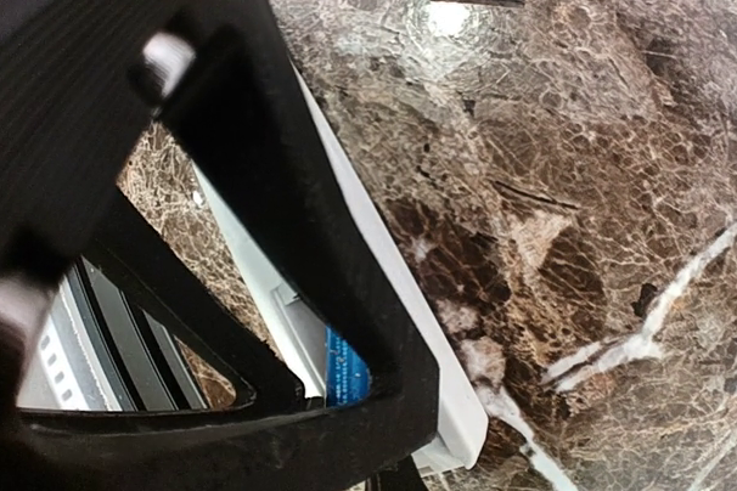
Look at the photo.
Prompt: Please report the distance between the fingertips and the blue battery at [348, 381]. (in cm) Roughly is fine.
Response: approx 1 cm

